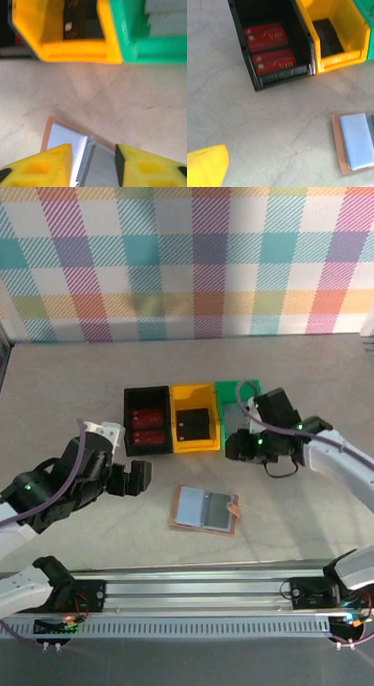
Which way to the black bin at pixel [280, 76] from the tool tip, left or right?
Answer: Left, I think.
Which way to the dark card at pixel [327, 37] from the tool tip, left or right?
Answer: Right, I think.
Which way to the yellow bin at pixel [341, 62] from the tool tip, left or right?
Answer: Right, I think.
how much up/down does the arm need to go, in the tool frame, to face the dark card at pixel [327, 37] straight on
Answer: A correction of 0.034 m up.
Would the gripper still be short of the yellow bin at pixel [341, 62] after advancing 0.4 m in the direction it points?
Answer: nope
